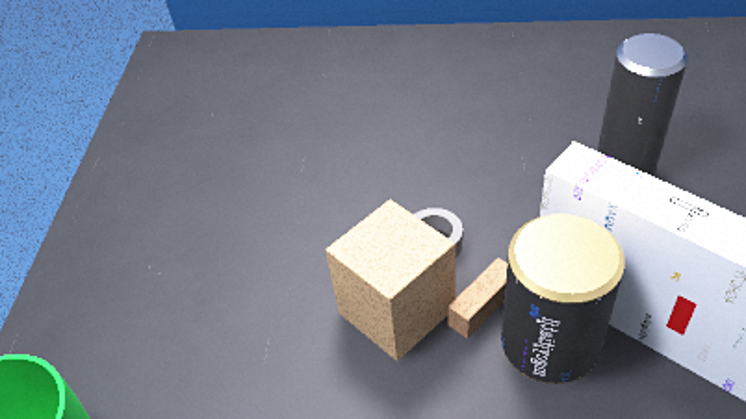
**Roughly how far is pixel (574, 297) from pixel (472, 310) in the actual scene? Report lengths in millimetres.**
112

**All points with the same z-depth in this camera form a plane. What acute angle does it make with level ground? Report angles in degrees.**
43

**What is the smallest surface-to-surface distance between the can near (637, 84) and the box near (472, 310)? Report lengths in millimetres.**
139

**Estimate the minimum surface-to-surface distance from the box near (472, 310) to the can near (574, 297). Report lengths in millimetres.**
13

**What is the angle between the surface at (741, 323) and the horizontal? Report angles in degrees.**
90

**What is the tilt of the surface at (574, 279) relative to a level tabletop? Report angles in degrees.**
0

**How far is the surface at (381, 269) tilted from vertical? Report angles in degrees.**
90

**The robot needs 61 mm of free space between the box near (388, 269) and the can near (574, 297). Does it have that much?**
No

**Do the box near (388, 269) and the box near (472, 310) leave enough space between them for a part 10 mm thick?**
No

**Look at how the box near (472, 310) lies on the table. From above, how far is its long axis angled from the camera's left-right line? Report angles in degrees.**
47

